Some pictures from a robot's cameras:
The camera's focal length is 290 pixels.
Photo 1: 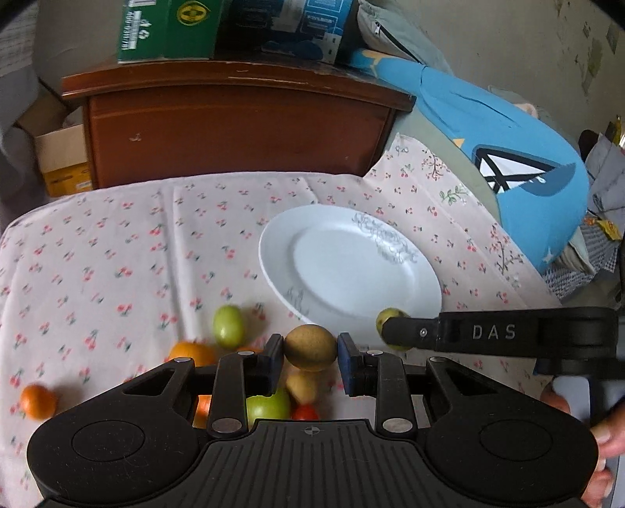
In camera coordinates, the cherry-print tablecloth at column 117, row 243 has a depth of 259 millimeters.
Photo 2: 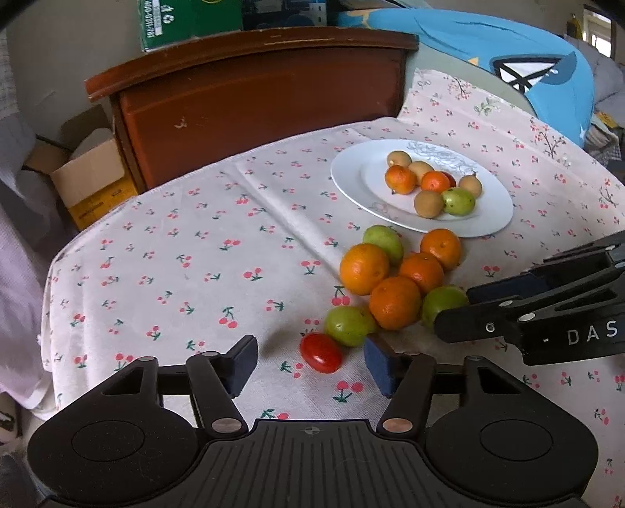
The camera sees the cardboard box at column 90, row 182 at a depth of 347 millimeters.
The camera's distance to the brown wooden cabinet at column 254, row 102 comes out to 323 millimeters.
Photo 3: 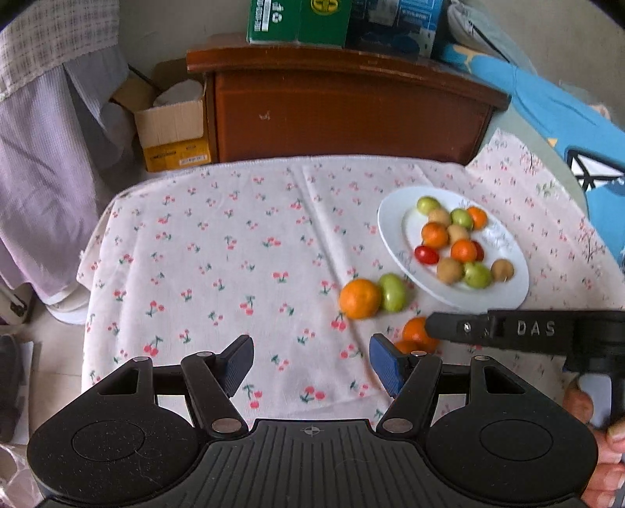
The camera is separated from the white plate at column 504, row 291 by 271 millimeters.
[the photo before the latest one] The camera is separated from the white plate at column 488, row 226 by 233 millimeters.
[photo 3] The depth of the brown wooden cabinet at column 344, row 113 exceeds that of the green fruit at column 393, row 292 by 116 millimeters.
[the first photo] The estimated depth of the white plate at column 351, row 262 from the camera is 321 millimeters.
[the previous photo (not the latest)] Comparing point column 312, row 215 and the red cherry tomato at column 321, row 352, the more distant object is point column 312, row 215.
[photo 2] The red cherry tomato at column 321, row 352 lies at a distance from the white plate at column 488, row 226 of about 194 millimeters.
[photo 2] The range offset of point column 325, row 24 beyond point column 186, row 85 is 178 millimeters.
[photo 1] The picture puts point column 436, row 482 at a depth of 41 millimeters.
